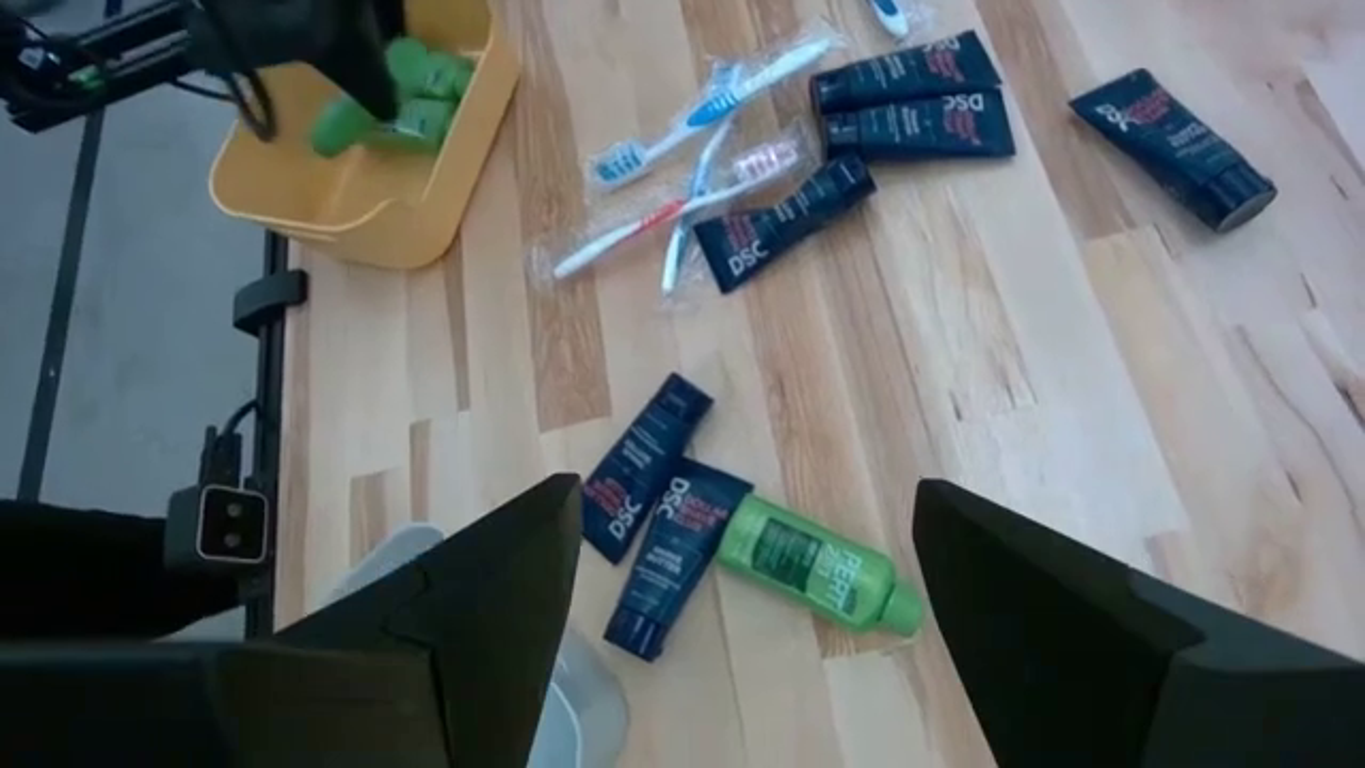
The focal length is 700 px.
Estimate the physical length of the green bottle at (794,555) from the picture. Answer in meters.
0.096 m

How wide is the green bottle at (794,555) from the gripper's point of view? Answer in meters.
0.034 m

Give me the direct distance from the cap at (1233,195) to the green bottle at (794,555). Answer in meters.
0.264 m

What's the camera's distance to the green bottle at (794,555)? Answer in meters.
0.324 m

From this vantage point, how far off is the cap at (1233,195)? Answer in meters.
0.319 m

